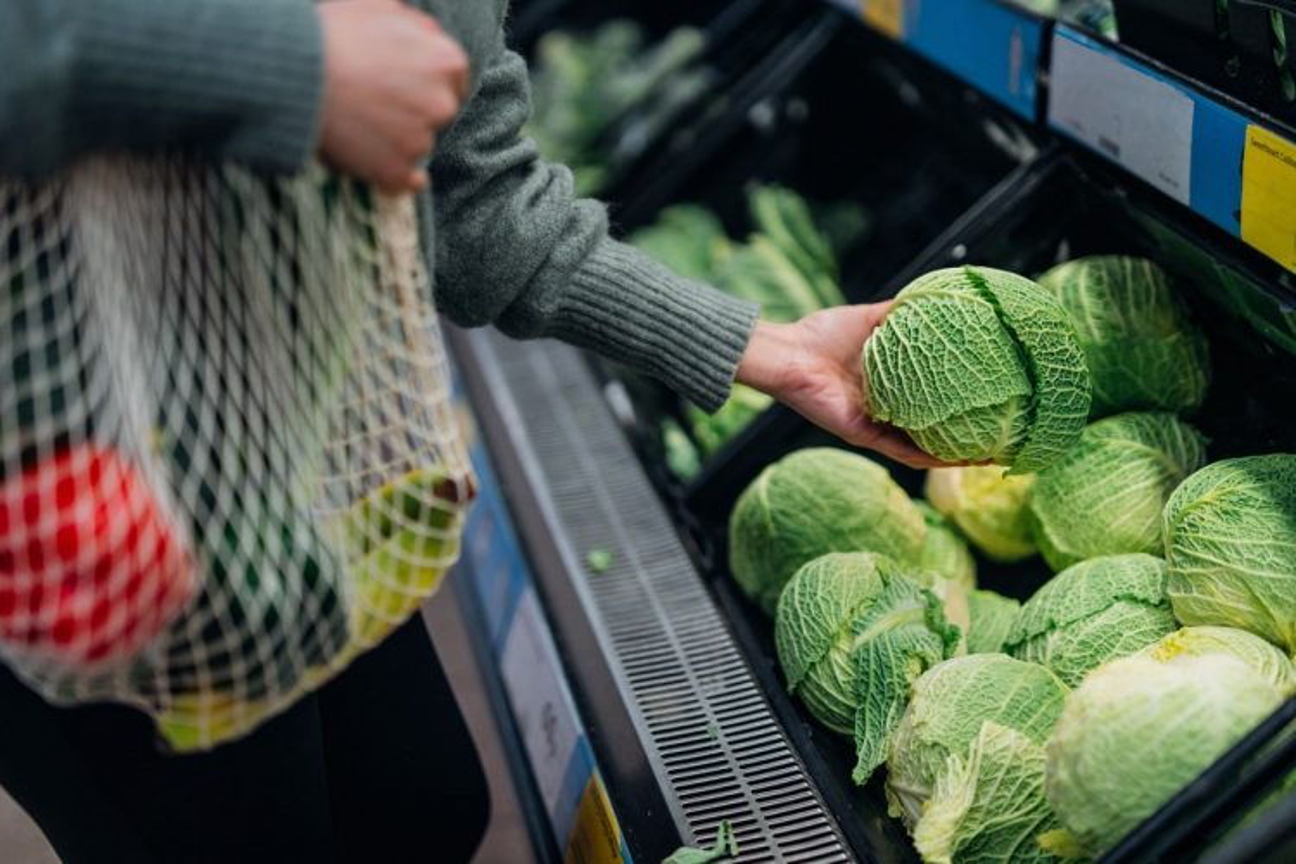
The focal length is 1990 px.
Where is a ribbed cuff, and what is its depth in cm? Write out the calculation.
Pixel: (657, 322)
Edges: (571, 284), (738, 360)
Size in pixels = √((738 − 571)² + (360 − 284)²) = 183 px
Real size ≈ 11.6 cm
Depth = focal length × real size / size in pixels = 1990 × 11.6 / 183 = 126.1 cm
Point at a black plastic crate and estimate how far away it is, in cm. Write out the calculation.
Pixel: (832, 158)
Edges: (628, 424), (928, 68)
Size in pixels = √((928 − 628)² + (424 − 68)²) = 466 px
Real size ≈ 44.1 cm
Depth = focal length × real size / size in pixels = 1990 × 44.1 / 466 = 188.3 cm
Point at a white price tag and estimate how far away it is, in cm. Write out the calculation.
Pixel: (540, 700)
Edges: (522, 595), (555, 811)
Size in pixels = √((555 − 522)² + (811 − 595)²) = 219 px
Real size ≈ 16.2 cm
Depth = focal length × real size / size in pixels = 1990 × 16.2 / 219 = 147.2 cm
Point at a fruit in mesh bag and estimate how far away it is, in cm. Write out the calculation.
Pixel: (403, 546)
Edges: (358, 643), (439, 469)
Size in pixels = √((439 − 358)² + (643 − 469)²) = 192 px
Real size ≈ 10.2 cm
Depth = focal length × real size / size in pixels = 1990 × 10.2 / 192 = 105.7 cm
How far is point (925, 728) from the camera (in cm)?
121.2
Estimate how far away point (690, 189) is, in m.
1.98
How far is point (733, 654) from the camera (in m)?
1.39
